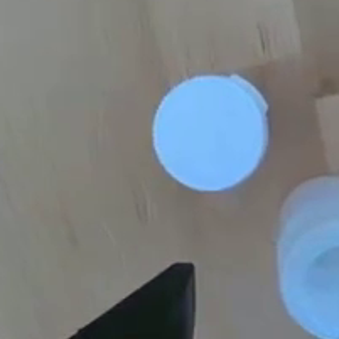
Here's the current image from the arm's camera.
Can you measure the round white cap at pixel [209, 132] to the spot at [323, 71] in millimeters? Reply in plain English.

About 71 mm apart.

From the camera, how far is the translucent bottle at pixel [334, 260] in millimeters? Reply in plain English.

124 mm, roughly.

For the log: distance between the translucent bottle at pixel [334, 260] and the spot at [140, 12] in millimeters? Reply in plain English.

Roughly 108 mm.

distance from the spot at [216, 95] to the spot at [176, 66] in millimeters? Reply in plain English.

Roughly 66 mm in a straight line.

Okay, how far behind the spot at [245, 164] does the spot at [176, 66] sit in millimeters? Reply in plain English.

About 63 mm.

How far back from the lens is the round white cap at pixel [209, 132] in millimeters? Reply in plain English.

Roughly 124 mm from the viewpoint.

